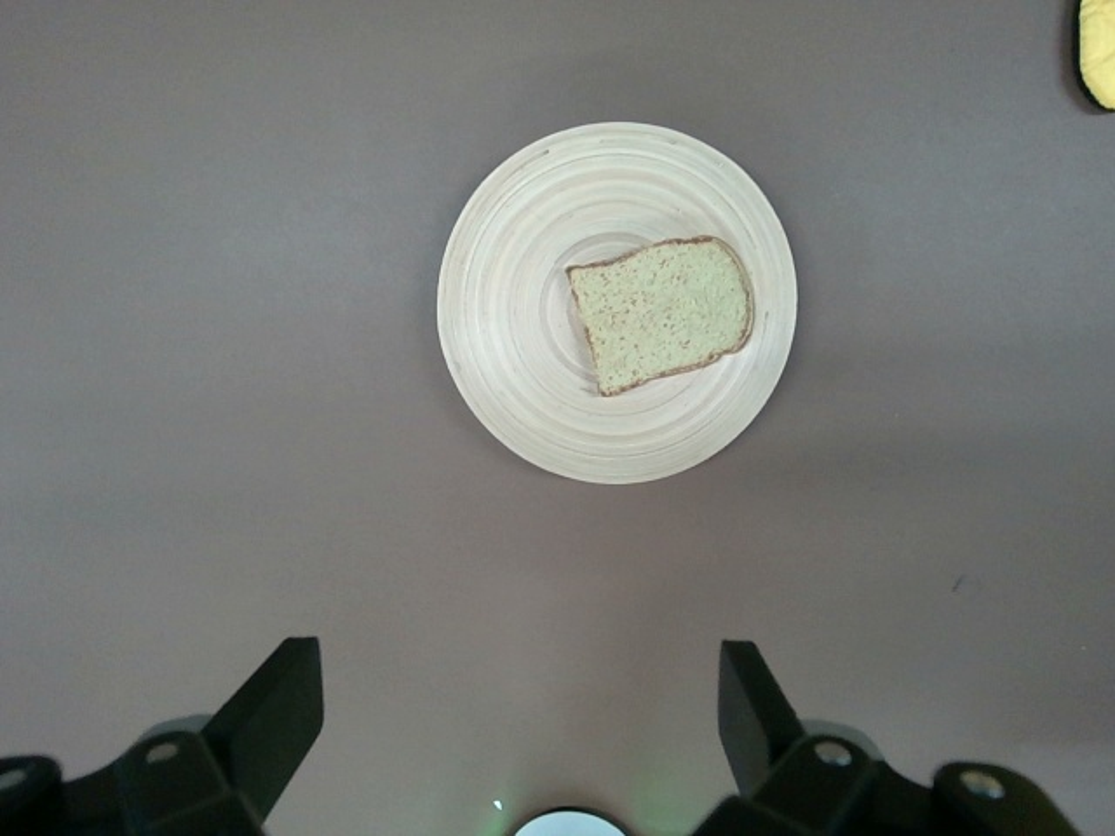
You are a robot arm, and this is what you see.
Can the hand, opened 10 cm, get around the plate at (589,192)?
nope

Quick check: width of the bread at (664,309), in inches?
I'd say 5.7 in.

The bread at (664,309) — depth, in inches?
22.8 in from the camera.

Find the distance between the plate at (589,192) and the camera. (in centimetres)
Its depth is about 57.2 cm.

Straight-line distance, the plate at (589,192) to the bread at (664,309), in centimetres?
Straight line: 11.7 cm.

